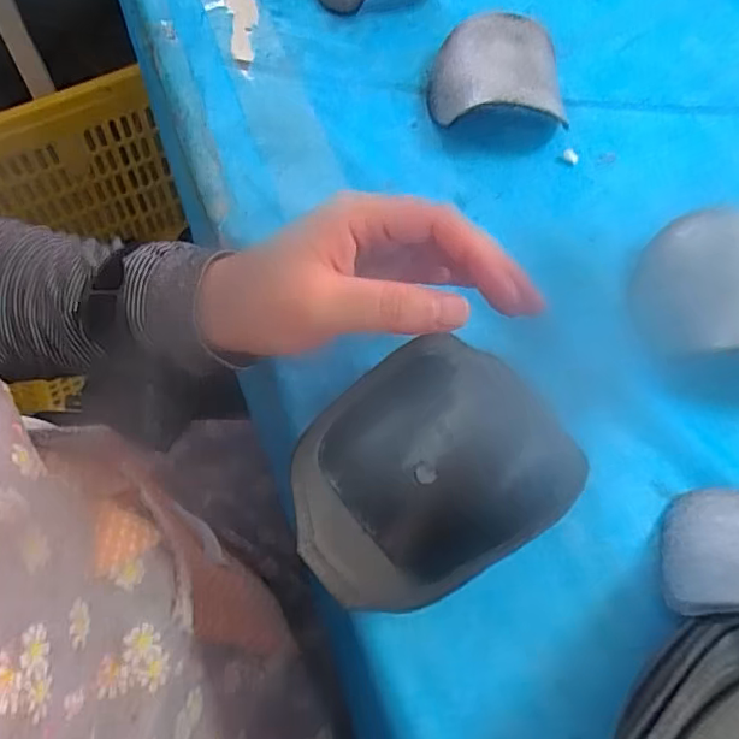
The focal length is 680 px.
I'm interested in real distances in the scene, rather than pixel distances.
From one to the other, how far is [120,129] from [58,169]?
13.2 centimetres

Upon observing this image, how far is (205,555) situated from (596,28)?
46.9cm

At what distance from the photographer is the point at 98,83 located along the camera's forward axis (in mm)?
925

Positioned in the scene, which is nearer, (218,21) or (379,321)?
(379,321)

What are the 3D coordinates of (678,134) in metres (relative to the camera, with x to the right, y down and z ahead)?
(0.201, -0.158, 0.459)

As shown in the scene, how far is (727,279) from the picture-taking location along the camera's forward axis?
36.7cm

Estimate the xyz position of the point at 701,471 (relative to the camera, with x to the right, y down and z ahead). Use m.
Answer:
(0.158, 0.045, 0.367)

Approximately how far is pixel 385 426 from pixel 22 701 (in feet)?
0.605

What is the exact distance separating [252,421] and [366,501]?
0.868 ft

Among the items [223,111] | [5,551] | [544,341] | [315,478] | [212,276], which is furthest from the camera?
[223,111]

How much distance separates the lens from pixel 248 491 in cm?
56.2

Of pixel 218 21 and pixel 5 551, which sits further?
pixel 218 21

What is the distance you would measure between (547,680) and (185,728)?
19.5 centimetres

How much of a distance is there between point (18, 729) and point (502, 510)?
8.17 inches

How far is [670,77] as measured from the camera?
18.88 inches

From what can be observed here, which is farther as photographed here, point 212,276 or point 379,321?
point 212,276

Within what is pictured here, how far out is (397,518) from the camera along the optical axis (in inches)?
13.37

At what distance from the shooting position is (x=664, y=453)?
37.0 centimetres

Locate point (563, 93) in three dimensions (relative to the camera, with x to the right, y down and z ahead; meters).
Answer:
(0.133, -0.194, 0.468)

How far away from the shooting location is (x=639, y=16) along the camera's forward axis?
0.502 m

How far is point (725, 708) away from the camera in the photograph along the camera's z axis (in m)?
0.280

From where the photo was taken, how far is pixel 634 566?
0.347 m

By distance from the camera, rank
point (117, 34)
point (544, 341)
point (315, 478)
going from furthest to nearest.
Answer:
1. point (117, 34)
2. point (544, 341)
3. point (315, 478)
